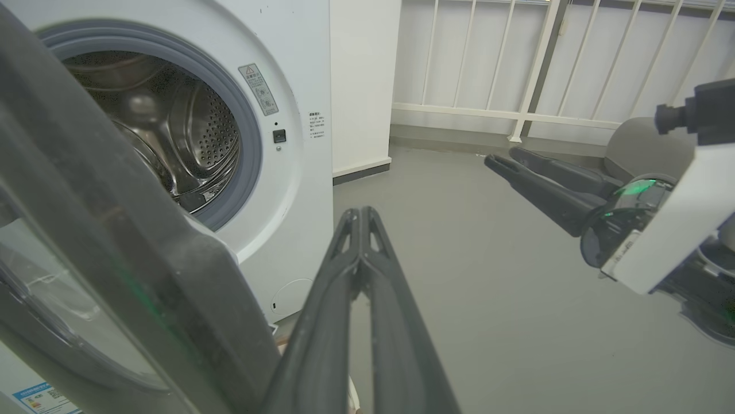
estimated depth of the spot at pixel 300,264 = 65 cm
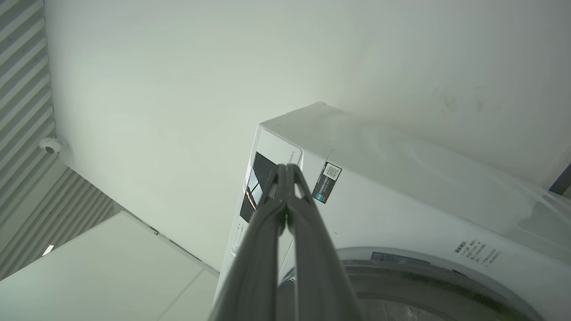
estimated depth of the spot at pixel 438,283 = 28 cm
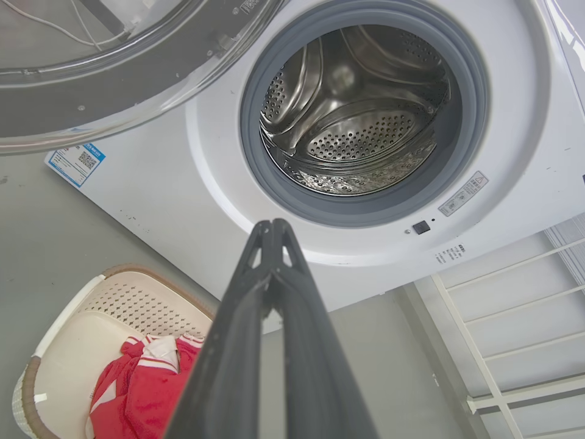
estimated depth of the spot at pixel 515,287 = 154 cm
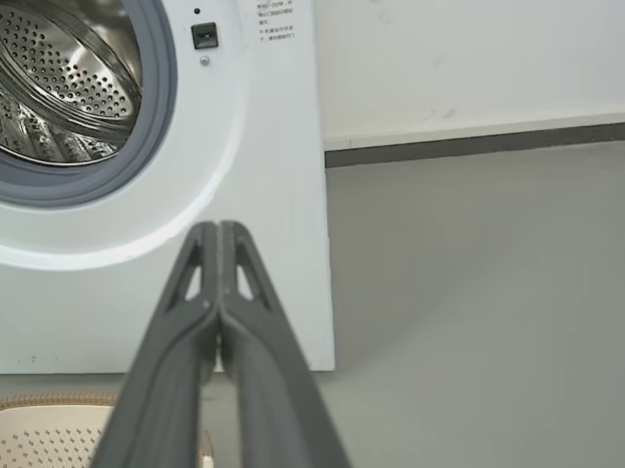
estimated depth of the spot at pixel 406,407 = 69 cm
